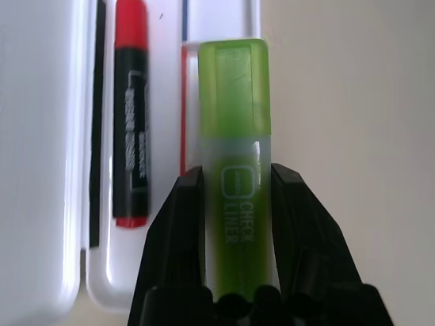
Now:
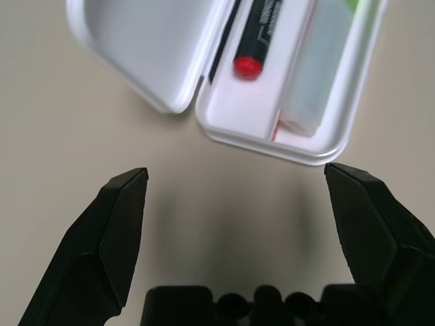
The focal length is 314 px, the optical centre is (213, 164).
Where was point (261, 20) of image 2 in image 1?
[128, 166]
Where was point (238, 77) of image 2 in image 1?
[126, 228]
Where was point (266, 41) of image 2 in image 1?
[142, 187]
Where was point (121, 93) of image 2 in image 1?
hidden
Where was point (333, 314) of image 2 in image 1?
on the gripper
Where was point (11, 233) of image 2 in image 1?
out of view
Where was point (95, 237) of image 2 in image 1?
on the gripper
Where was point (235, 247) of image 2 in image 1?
out of view
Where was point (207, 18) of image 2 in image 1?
[64, 180]
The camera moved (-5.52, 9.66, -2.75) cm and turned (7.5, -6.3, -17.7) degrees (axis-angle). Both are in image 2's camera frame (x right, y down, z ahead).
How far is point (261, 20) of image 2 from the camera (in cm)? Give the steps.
In image 1: (128, 166)
Lens distortion: small
With the camera's turn undone = (128, 166) rotated by (-7.5, 6.3, 17.7) degrees = (160, 186)
Parallax in y = 186 - 20 = 166 px
Pixels from centre = 186 - 164 = 22 px
Depth = (focal length × move down - pixels from centre × move ahead) / parallax = (314 × 9.66 - 22 × (-2.75)) / 166 = (3033.24 - (-60.5)) / 166 = 3093.74 / 166 = 18.6 cm
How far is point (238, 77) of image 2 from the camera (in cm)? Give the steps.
In image 1: (126, 228)
Lens distortion: small
With the camera's turn undone = (126, 228) rotated by (-7.5, 6.3, 17.7) degrees = (138, 244)
Parallax in y = 244 - 77 = 167 px
Pixels from centre = 244 - 164 = 80 px
Depth = (focal length × move down - pixels from centre × move ahead) / parallax = (314 × 9.66 - 80 × (-2.75)) / 167 = (3033.24 - (-220)) / 167 = 3253.24 / 167 = 19.5 cm
